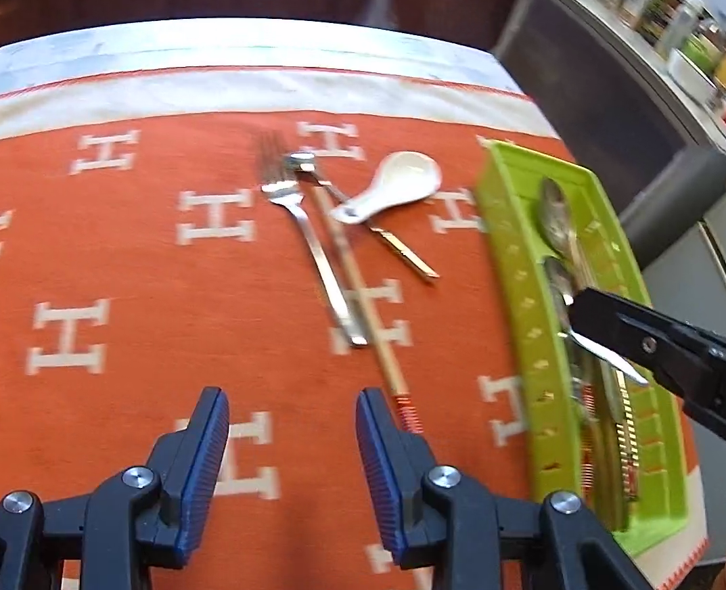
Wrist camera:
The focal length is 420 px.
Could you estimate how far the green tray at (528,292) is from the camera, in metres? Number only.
0.26
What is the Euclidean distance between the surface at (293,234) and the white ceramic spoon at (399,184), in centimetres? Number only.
9
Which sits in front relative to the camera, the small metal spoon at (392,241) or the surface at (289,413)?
surface at (289,413)
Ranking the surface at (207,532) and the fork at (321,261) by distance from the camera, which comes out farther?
fork at (321,261)
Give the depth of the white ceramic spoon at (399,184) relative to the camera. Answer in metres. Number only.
0.30
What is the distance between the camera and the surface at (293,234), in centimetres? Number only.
26
